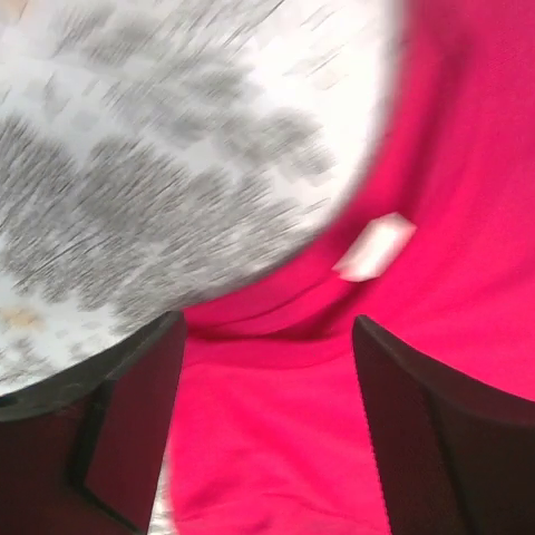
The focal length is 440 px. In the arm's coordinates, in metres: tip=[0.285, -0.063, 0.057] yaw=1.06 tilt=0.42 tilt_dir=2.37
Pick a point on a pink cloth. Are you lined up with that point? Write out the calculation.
Pink cloth: pixel (506, 156)
Where the gripper would land: (253, 262)
Error right in the picture ~ 0.103 m
Error up in the picture ~ 0.045 m
Picture right, in the arm's axes = (cos(yaw), sin(yaw)) = (cos(1.06), sin(1.06)) = (0.489, 0.872)
Picture up, in the arm's axes = (-sin(yaw), cos(yaw)) = (-0.872, 0.489)
Move = error right * picture right + error up * picture up = 0.103 * (0.489, 0.872) + 0.045 * (-0.872, 0.489) = (0.011, 0.112) m
New position = tip + move = (0.285, -0.063) + (0.011, 0.112) = (0.296, 0.049) m
Length of the move = sqrt(0.011**2 + 0.112**2) = 0.113 m
Lined up (within 0.02 m)? 0.113 >= 0.02, so no
